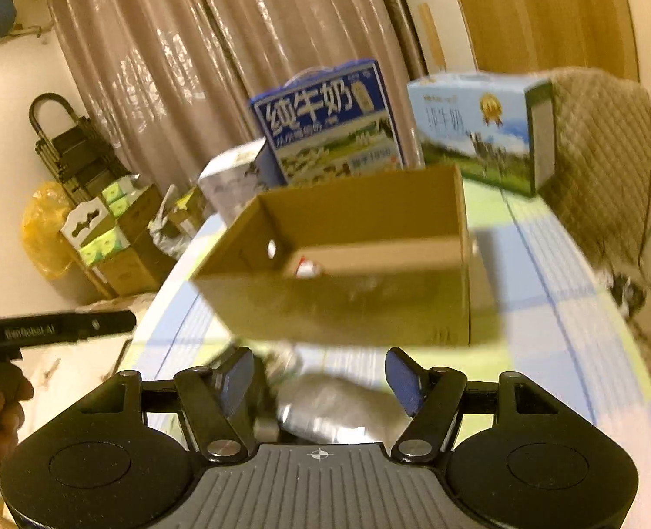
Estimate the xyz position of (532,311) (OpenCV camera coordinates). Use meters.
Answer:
(0.252, 0.055, 0.336)

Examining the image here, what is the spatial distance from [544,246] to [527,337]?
0.563 ft

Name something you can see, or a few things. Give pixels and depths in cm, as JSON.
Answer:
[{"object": "silvery bag", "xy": [333, 408], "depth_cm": 28.3}]

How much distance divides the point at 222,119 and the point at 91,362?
1324 mm

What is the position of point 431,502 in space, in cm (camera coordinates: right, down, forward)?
(1.8, 3.8, 4.0)

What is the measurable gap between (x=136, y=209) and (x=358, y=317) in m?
1.253

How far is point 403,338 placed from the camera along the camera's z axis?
0.349 metres

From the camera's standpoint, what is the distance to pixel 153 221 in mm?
1221

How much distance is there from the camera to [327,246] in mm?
574

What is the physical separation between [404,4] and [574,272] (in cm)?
130.2

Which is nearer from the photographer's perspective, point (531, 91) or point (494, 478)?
point (494, 478)

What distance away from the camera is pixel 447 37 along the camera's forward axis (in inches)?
26.56

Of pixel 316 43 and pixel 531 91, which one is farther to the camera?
pixel 316 43

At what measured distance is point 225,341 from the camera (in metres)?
0.478

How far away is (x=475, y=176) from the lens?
1.904 ft

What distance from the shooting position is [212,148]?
1.628m

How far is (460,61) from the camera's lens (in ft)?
2.156

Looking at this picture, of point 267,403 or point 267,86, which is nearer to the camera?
point 267,403
